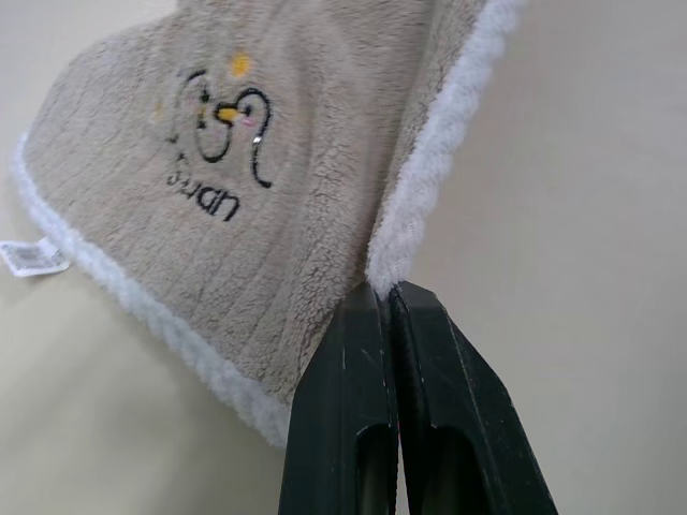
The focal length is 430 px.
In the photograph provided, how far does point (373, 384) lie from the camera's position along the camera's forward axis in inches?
2.50

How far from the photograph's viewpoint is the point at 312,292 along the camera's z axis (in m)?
0.097

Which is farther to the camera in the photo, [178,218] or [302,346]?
[178,218]

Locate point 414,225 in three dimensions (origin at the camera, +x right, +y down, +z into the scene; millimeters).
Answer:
(16, -7, 94)

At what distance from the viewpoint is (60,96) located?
0.572 ft

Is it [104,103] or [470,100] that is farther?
[104,103]

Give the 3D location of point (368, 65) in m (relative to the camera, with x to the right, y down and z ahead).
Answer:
(0.007, -0.053, 0.115)

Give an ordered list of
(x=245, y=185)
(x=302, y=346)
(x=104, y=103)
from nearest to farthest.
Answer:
1. (x=302, y=346)
2. (x=245, y=185)
3. (x=104, y=103)

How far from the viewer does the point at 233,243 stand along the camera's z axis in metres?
0.123

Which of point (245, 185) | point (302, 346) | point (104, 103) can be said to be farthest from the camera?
point (104, 103)

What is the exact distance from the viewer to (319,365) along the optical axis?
0.068 m

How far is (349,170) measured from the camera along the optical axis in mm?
105

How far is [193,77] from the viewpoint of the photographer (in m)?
0.142

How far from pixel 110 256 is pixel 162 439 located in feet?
0.220

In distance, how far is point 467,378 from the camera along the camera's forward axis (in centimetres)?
6.4

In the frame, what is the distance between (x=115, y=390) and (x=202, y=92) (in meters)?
0.098

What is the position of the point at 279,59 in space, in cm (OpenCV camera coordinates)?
(-1.9, -6.0, 12.6)

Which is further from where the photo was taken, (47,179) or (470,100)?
(47,179)

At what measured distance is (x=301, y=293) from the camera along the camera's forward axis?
0.327 feet

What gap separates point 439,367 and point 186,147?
0.117 metres

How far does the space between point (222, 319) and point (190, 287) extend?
17 millimetres

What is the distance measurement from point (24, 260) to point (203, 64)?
0.327 ft

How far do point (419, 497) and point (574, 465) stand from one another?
0.155 feet
